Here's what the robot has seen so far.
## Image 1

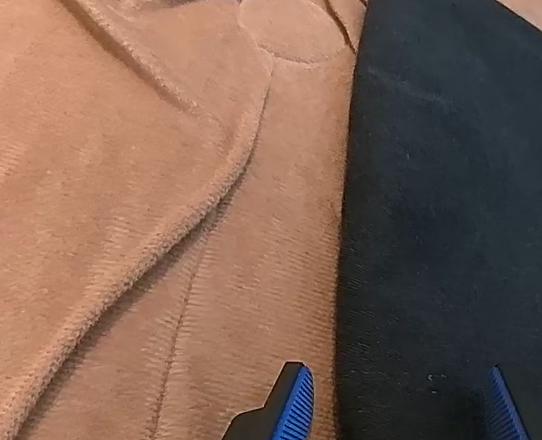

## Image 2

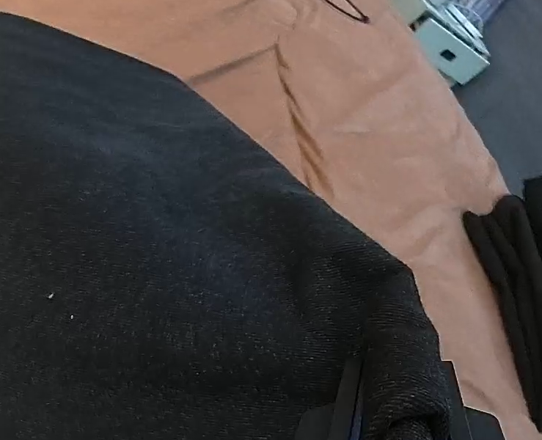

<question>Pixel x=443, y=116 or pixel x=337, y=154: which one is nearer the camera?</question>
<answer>Pixel x=337, y=154 sits closer.</answer>
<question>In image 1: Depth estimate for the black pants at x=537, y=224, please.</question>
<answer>Roughly 0.162m.</answer>
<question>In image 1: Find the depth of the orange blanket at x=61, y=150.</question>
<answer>Depth: 0.130m.</answer>
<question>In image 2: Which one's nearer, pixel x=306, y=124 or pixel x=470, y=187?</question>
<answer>Pixel x=306, y=124 sits closer.</answer>
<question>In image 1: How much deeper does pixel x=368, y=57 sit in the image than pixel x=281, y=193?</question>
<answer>It's 0.029m deeper.</answer>
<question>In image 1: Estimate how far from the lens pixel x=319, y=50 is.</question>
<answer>It's about 0.192m away.</answer>
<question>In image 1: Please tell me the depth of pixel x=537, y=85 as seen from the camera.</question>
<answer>It's 0.203m away.</answer>
